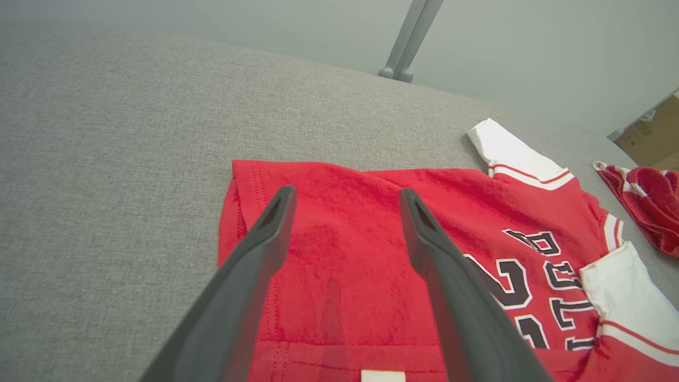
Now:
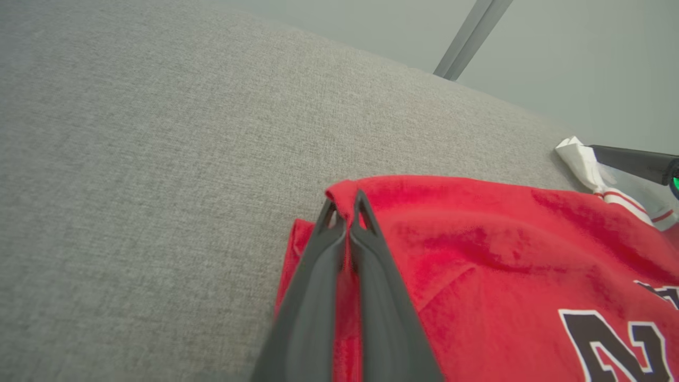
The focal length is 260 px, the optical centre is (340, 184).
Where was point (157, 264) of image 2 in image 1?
[154, 252]
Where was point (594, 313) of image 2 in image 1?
[468, 256]
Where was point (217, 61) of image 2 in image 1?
[178, 97]
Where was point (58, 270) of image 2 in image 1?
[92, 263]
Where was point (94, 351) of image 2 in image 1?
[123, 305]
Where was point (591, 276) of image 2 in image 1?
[468, 230]
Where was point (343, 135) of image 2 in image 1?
[282, 146]
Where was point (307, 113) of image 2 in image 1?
[253, 132]
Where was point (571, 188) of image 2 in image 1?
[471, 163]
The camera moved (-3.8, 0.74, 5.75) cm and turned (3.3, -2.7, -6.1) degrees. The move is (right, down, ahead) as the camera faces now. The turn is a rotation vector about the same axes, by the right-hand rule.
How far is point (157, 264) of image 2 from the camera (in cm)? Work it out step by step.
In image 1: (154, 252)
Lens distortion: small
With the camera's turn undone = (154, 252) rotated by (-3.3, 2.7, 6.1) degrees = (163, 246)
Shift in y = 246 - 264 = -18 px
Pixels from centre = 246 - 184 = 62 px
Depth = (focal length · move down - pixels from centre · move ahead) / shift = (260 · 0.74 - 62 · 5.75) / (-18) = (192.4 - 356.5) / (-18) = -164.1 / (-18) = 9.1 cm
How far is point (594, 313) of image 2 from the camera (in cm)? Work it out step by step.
In image 1: (468, 256)
Lens distortion: too large to triangulate
Depth ≈ 13.5 cm
